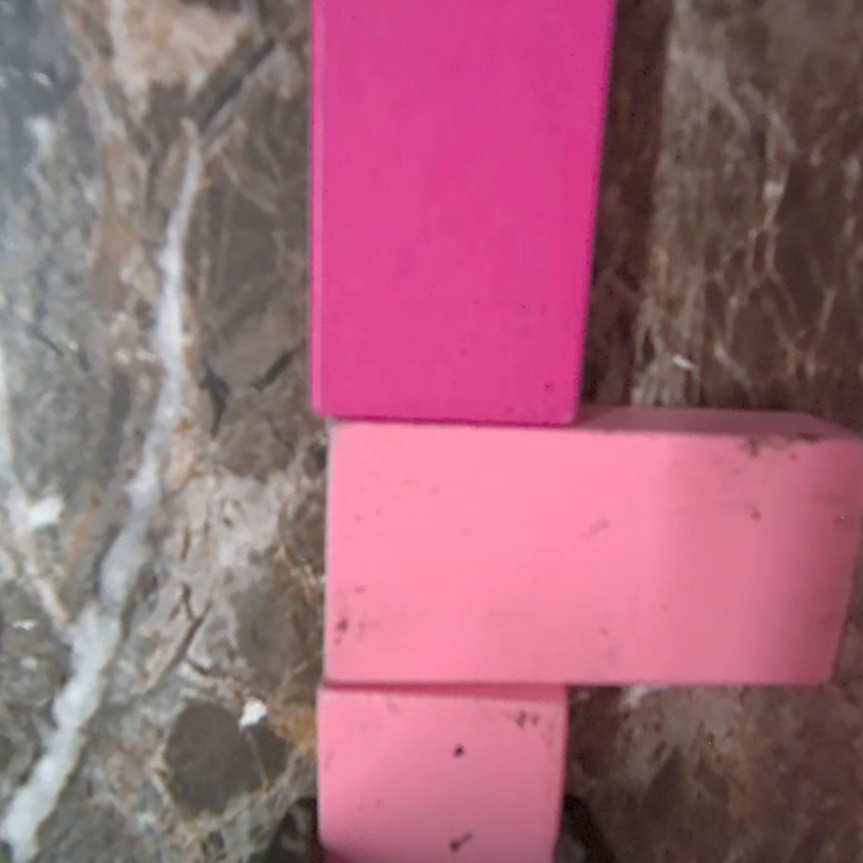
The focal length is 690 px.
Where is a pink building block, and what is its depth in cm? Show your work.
Pixel: (438, 763)
Endpoints: (325, 859), (552, 859)
Apparent span = 552 - 325 = 227 px
Physical span ≈ 2.7 cm
Depth = focal length · physical span / apparent span = 690 · 2.7 / 227 = 8.2 cm
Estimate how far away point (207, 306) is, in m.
0.082
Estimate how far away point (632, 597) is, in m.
0.077
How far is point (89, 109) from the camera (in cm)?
7.7
